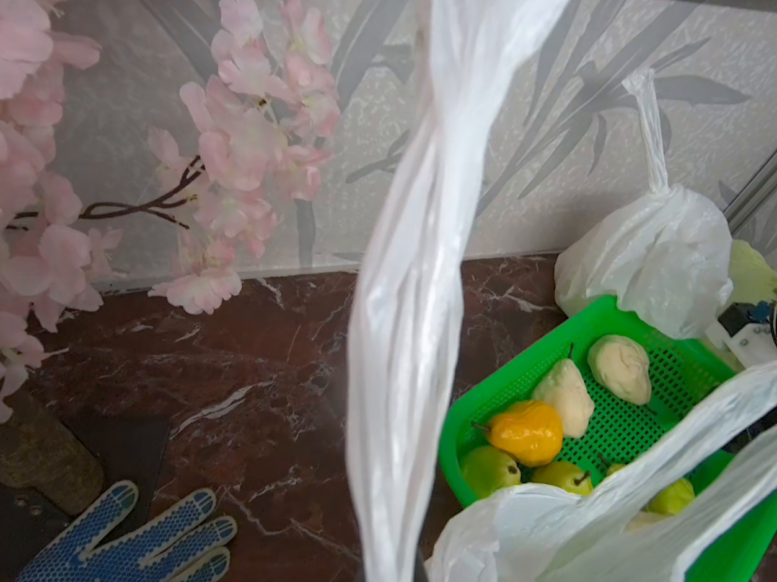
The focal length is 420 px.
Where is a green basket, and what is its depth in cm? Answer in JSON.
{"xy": [690, 373], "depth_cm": 53.7}
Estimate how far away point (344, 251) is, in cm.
65.6
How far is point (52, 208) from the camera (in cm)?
23.0
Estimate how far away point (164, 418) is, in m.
0.467
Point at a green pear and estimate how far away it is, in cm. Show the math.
Location: (488, 465)
Edge pixels: (464, 479), (514, 459)
Size in pixels = √((514 - 464)² + (479 - 459)²) = 54 px
Physical size ≈ 5.6 cm
Depth = focal length · physical size / size in pixels = 420 · 5.6 / 54 = 43.6 cm
